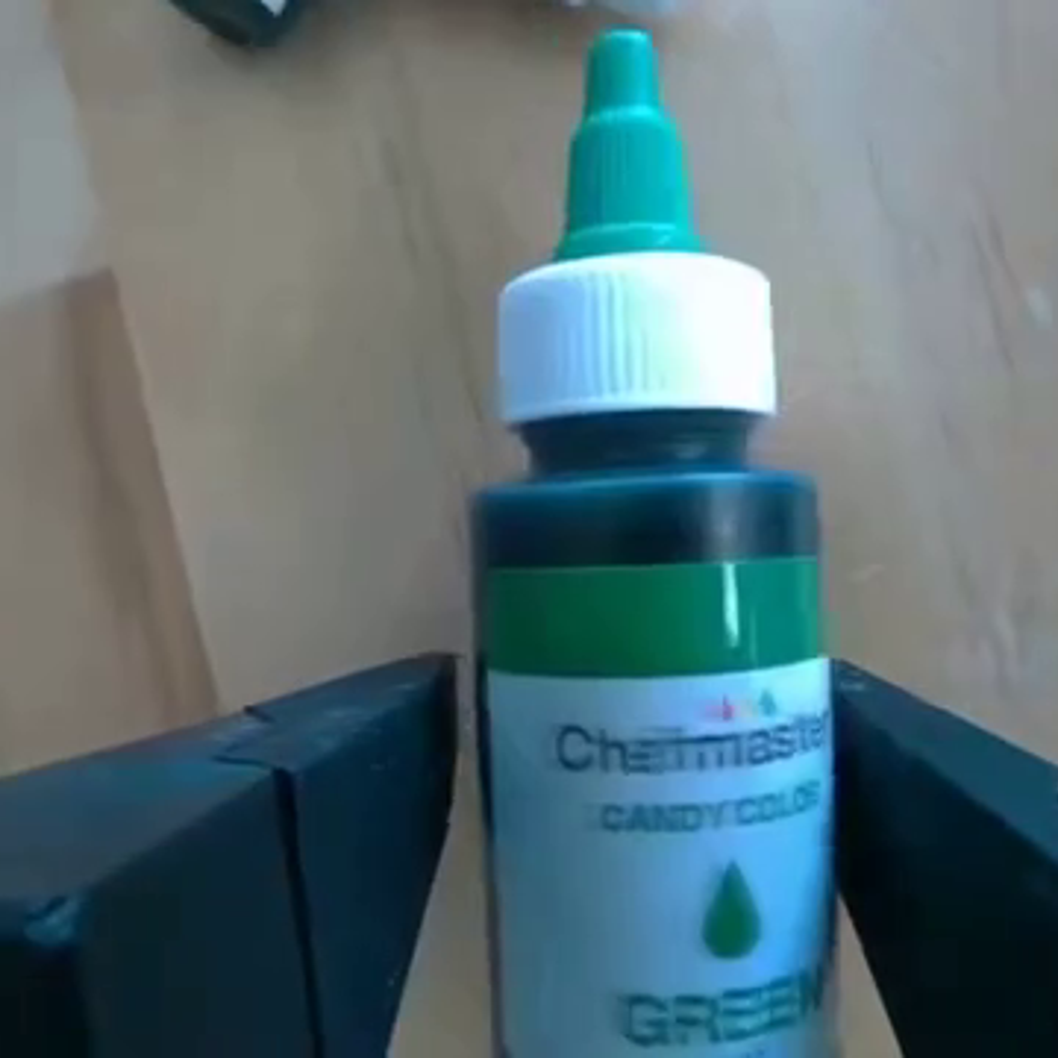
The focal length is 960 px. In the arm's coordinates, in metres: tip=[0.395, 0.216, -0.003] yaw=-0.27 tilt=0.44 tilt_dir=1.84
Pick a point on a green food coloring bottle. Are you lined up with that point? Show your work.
Green food coloring bottle: pixel (650, 706)
Where the gripper would land: (645, 691)
Gap right in the picture: about 0.004 m
Gap up in the picture: about 0.003 m
Picture right, in the arm's axes = (cos(yaw), sin(yaw)) = (cos(-0.27), sin(-0.27)) = (0.964, -0.267)
Picture up, in the arm's axes = (-sin(yaw), cos(yaw)) = (0.267, 0.964)
Move = gap right * picture right + gap up * picture up = 0.004 * (0.964, -0.267) + 0.003 * (0.267, 0.964) = (0.005, 0.002) m
Goal = tip + move = (0.395, 0.216) + (0.005, 0.002) = (0.400, 0.218) m
Length of the move = sqrt(0.005^2 + 0.002^2) = 0.005 m
Lined up (within 0.02 m)? 0.005 < 0.02, so yes
